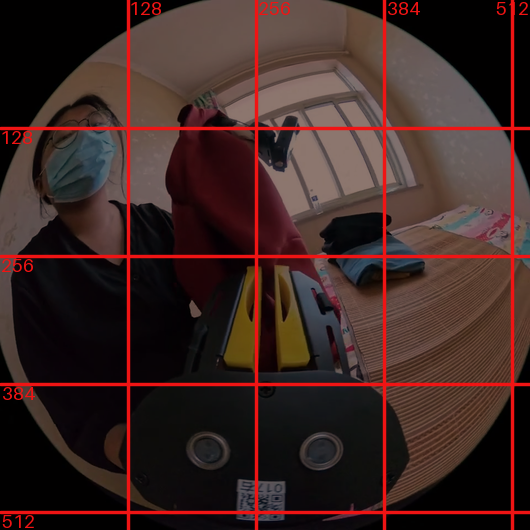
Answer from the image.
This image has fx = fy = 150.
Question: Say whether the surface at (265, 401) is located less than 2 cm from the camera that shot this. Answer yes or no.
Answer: no

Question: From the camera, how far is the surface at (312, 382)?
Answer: 4.6 cm

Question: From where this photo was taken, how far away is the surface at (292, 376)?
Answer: 4.8 cm

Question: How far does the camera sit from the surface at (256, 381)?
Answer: 4.7 cm

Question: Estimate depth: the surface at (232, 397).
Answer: 4.2 cm

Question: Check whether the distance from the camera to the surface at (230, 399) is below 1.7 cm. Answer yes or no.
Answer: no

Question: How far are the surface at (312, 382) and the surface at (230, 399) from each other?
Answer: 2.9 cm

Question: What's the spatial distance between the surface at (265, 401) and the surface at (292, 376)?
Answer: 1.3 cm

